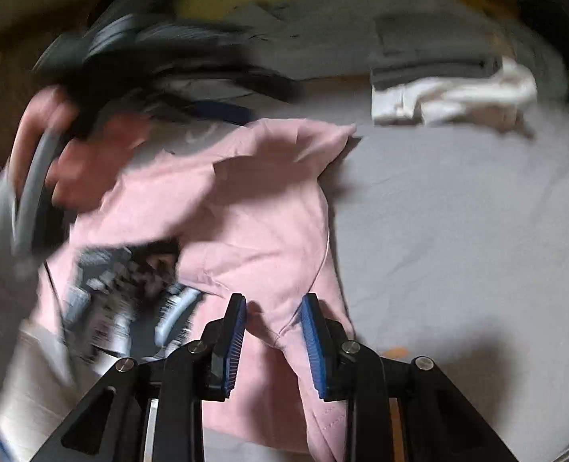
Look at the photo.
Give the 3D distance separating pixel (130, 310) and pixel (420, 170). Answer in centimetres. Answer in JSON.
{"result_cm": 27.8}

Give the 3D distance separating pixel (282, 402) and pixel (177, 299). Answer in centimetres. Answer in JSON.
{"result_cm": 10.8}

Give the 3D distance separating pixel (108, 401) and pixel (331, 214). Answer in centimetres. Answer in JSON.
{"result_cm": 17.3}

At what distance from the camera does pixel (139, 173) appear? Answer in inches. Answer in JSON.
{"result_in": 14.2}

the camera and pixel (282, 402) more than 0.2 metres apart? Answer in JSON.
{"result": false}

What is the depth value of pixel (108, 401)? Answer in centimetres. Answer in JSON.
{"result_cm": 4.6}

